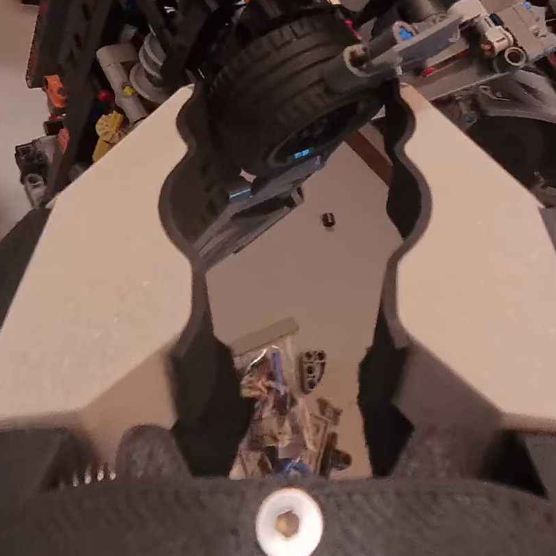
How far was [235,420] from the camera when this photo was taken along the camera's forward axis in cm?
32.5

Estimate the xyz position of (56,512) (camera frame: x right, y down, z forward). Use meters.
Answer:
(-0.020, 0.020, 0.058)

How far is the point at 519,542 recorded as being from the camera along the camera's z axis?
0.055m

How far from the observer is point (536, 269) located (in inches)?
3.22

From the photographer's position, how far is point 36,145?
262mm

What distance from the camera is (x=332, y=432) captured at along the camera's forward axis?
34.1 centimetres

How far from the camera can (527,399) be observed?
68 millimetres

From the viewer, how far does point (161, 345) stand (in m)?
0.074

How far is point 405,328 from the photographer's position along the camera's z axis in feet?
0.248

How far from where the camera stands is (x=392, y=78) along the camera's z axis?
11.9 cm
